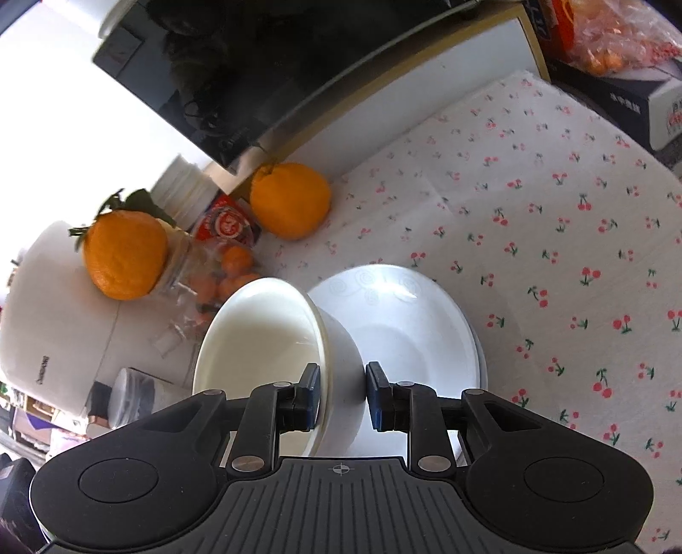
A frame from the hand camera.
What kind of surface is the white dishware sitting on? It's on a surface with a pale covering printed with small red cherries.
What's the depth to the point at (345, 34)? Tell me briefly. Depth: 25 cm.
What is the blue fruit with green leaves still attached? It's orange, not blue; it looks like an orange or mandarin.
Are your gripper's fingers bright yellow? No, they're black.
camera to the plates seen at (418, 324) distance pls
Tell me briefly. Roughly 21 cm from the viewpoint.
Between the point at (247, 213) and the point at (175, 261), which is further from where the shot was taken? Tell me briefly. the point at (247, 213)
